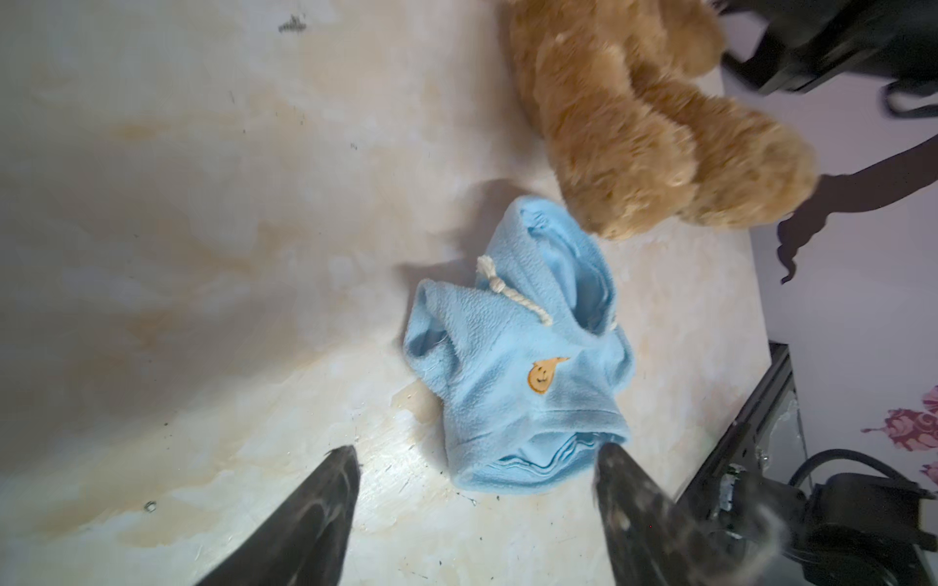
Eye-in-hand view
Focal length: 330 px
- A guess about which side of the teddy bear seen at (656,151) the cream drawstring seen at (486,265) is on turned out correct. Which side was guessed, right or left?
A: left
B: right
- A
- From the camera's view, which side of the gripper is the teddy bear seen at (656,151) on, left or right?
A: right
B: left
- A
